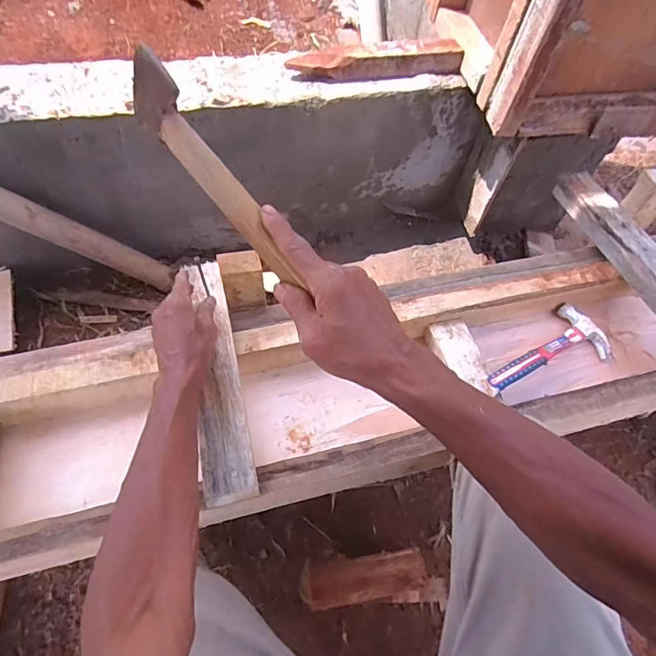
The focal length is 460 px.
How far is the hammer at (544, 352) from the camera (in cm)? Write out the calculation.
Opposite edges: (485, 380), (608, 339)
Real size across the view ≈ 19.0 cm
Size in the image = √((608 − 485)² + (380 − 339)²) = 130 px
Distance = focal length × real size ÷ size in the image = 460 × 19.0 ÷ 130 = 67.2 cm
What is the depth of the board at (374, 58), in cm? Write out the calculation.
Opposite edges: (287, 68), (463, 54)
Real size across the view ≈ 31.8 cm
Size in the image = √((463 − 287)² + (68 − 54)²) = 177 px
Distance = focal length × real size ÷ size in the image = 460 × 31.8 ÷ 177 = 82.6 cm
